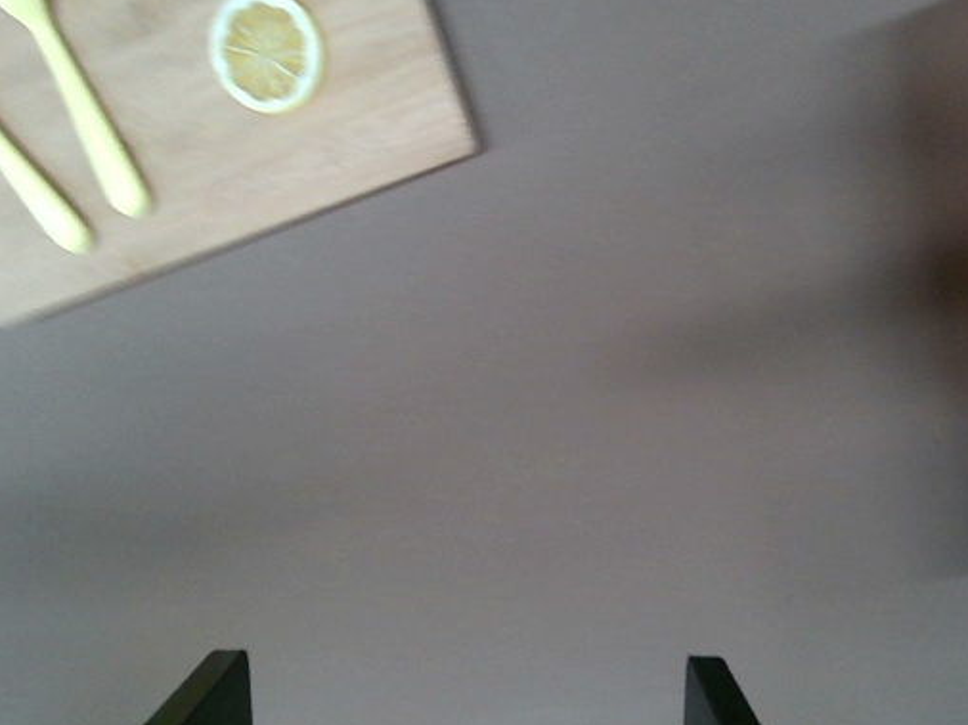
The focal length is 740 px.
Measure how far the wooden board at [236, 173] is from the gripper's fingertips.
342 millimetres
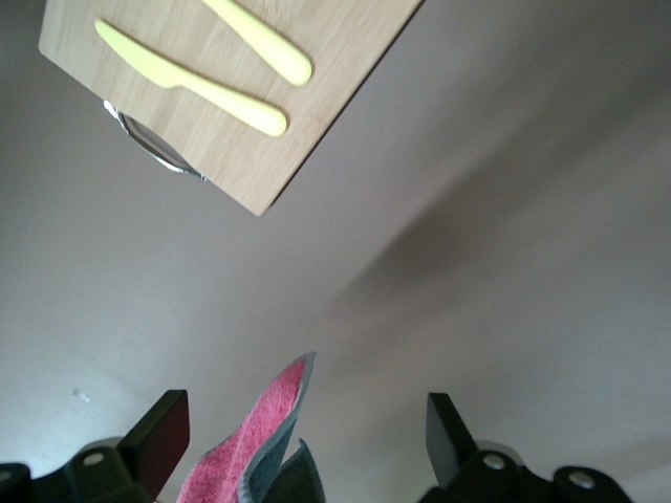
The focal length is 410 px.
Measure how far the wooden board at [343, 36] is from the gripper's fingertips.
252 millimetres
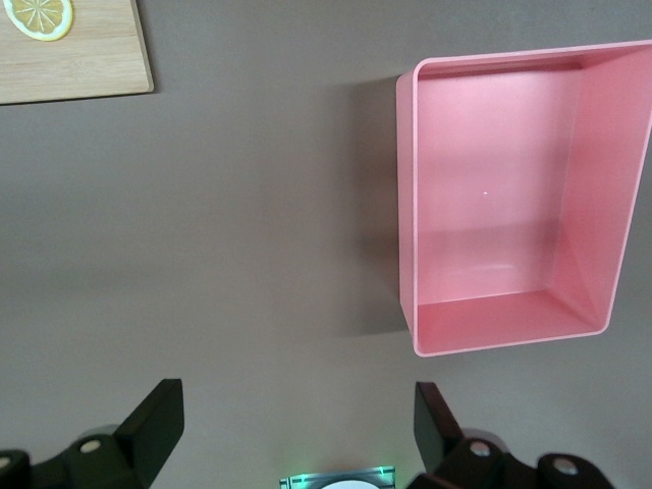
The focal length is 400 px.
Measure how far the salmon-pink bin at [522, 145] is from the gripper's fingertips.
446 millimetres
